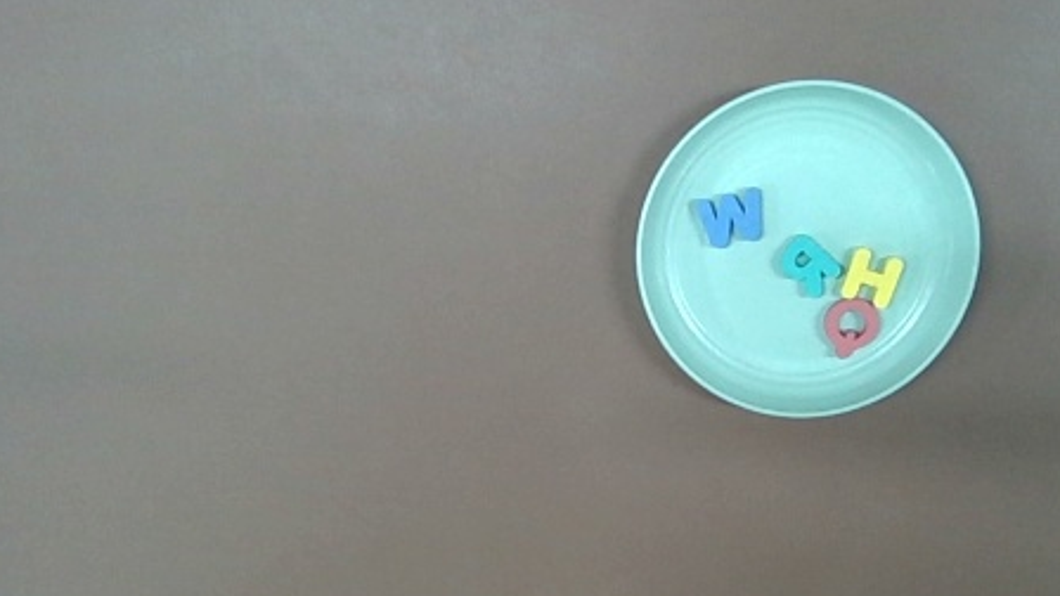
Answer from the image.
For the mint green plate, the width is 19.9 cm.
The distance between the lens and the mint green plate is 54.6 cm.
